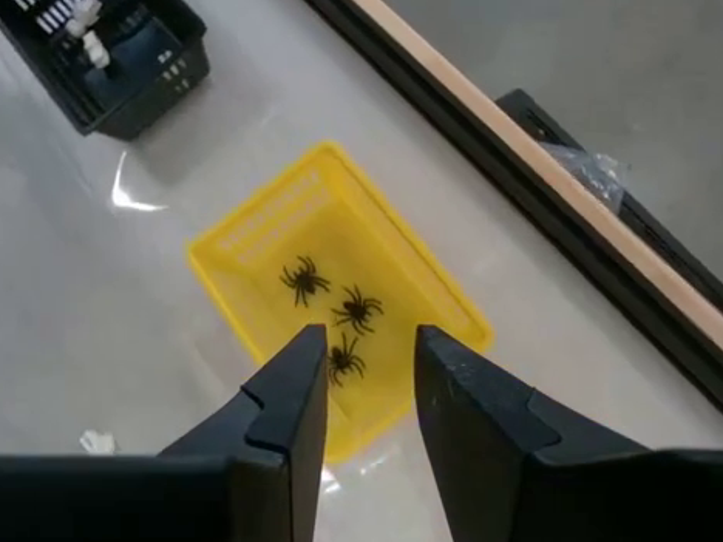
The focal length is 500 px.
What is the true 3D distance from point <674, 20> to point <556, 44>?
roughly 27.8 centimeters
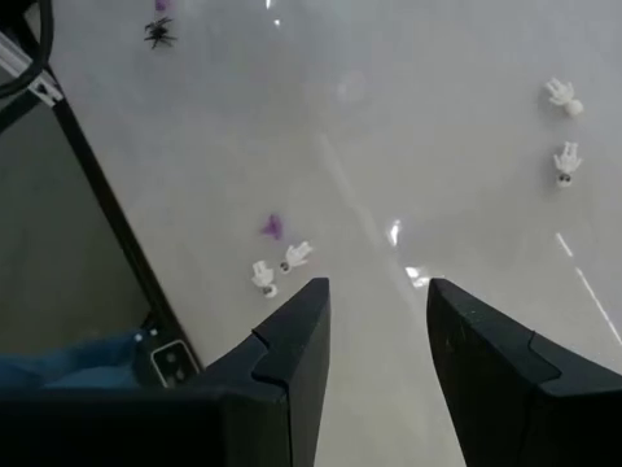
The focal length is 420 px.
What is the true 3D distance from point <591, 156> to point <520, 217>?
roughly 7.0 centimeters
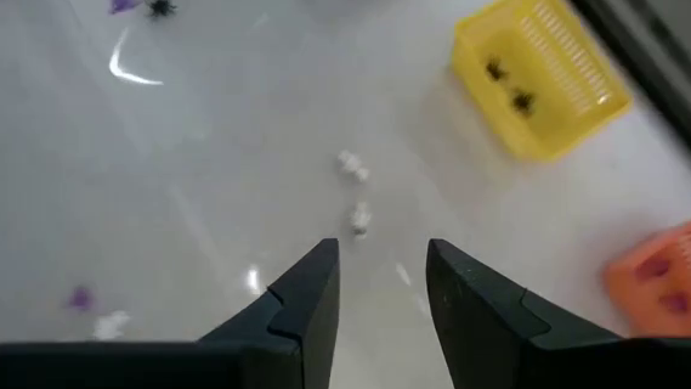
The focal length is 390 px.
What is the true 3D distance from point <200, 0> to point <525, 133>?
roughly 34.1 centimeters
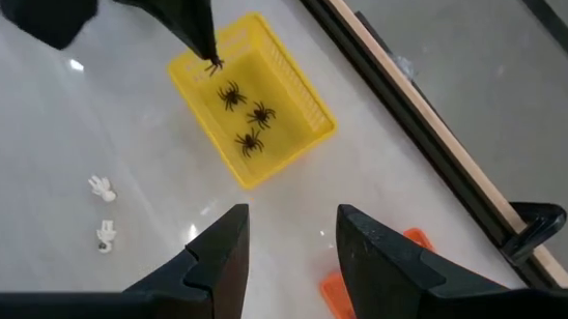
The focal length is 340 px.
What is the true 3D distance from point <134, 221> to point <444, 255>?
roughly 34.7 centimeters
